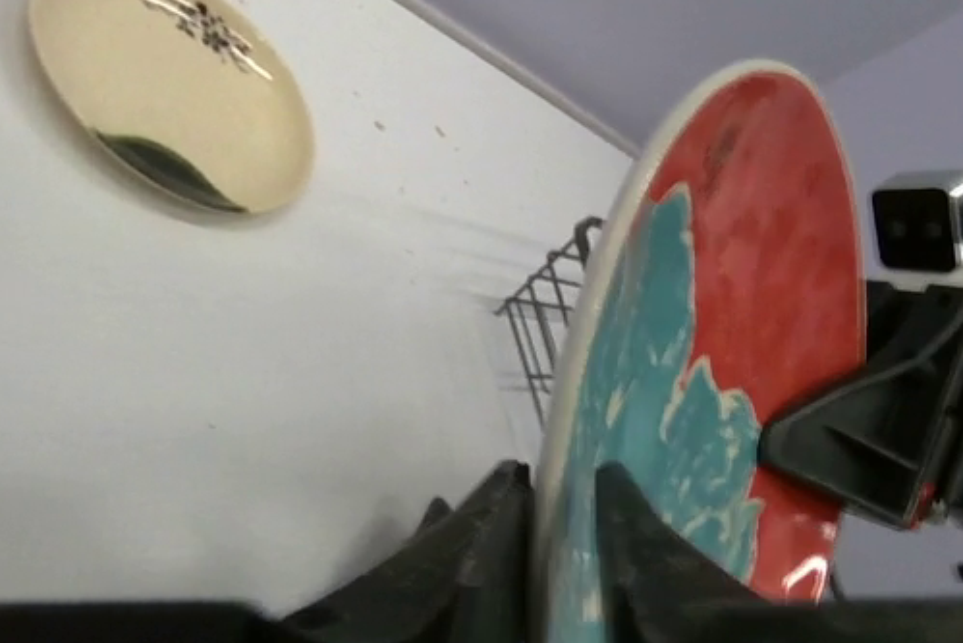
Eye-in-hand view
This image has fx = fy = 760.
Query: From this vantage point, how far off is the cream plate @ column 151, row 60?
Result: around 15.7 in
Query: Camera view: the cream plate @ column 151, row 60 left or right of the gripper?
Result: left
